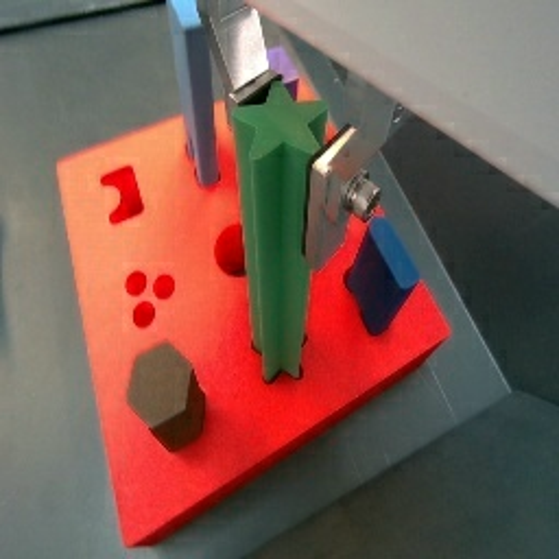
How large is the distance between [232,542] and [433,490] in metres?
0.137

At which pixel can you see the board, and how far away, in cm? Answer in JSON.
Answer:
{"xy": [132, 492], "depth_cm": 19.2}

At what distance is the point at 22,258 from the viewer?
30.1 cm

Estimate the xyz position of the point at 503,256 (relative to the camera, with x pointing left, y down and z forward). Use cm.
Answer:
(-18.5, -1.4, 27.1)

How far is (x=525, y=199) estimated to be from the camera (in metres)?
0.249

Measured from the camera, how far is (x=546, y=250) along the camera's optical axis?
0.793 feet

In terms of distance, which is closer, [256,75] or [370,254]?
[256,75]

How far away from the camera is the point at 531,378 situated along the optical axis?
10.39 inches

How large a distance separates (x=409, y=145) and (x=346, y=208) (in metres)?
0.265

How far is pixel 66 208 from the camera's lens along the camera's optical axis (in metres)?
0.263

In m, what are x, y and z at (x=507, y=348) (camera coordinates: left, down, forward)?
(-0.193, 0.043, 0.278)

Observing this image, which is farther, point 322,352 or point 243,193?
point 322,352

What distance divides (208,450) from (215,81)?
32.6 cm

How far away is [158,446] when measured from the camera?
7.97 inches

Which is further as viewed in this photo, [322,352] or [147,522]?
[322,352]

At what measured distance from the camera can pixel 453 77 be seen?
0.065 metres

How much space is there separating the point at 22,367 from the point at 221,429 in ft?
0.573

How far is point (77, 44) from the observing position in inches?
16.41
